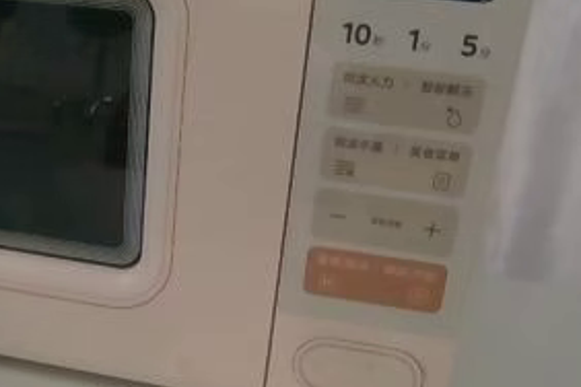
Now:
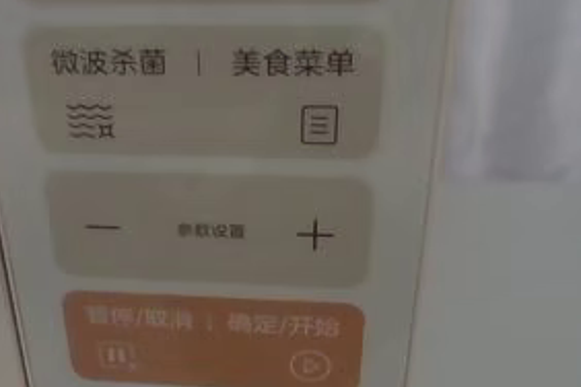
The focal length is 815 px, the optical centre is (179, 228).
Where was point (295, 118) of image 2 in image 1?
[432, 177]
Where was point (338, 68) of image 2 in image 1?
[453, 158]
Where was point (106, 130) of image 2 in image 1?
[350, 172]
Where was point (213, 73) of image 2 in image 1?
[401, 154]
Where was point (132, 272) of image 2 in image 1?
[345, 239]
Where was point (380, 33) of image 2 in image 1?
[471, 147]
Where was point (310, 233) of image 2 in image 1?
[430, 228]
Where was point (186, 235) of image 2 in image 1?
[374, 224]
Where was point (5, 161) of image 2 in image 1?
[301, 181]
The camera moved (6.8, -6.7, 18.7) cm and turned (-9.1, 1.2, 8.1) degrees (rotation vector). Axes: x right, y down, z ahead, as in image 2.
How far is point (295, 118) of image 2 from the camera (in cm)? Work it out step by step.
Same point in image 1: (432, 177)
Lens distortion: small
Corrected for the turn = (432, 177) rotated by (9.1, -1.2, -8.1) degrees = (401, 11)
Parallax in y = 11 - 118 = -107 px
Pixels from centre = 11 - 228 = -217 px
Depth = (focal length · move down - pixels from centre · move ahead) / parallax = (815 · (-6.7) - (-217) · 18.7) / (-107) = (-5460.5 - (-4057.9)) / (-107) = -1402.6 / (-107) = 13.1 cm
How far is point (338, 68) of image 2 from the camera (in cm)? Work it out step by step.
Same point in image 1: (453, 158)
Lens distortion: small
Corrected for the turn = (453, 158) rotated by (9.1, -1.2, -8.1) degrees = (420, -12)
Parallax in x = 420 - 338 = 82 px
Pixels from centre = 420 - 179 = 241 px
Depth = (focal length · move right - pixels from centre · move ahead) / parallax = (815 · 6.8 - 241 · 18.7) / 82 = (5542 - 4506.7) / 82 = 1035.3 / 82 = 12.6 cm
